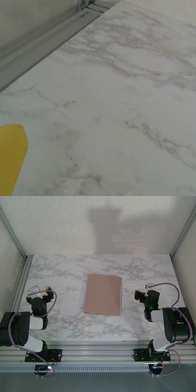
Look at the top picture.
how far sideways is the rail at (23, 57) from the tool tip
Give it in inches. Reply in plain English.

Seen from the wrist camera, the rail at (23, 57) is offset from the fingertips by 6.2 inches to the left.

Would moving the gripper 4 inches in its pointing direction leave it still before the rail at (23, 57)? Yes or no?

Yes

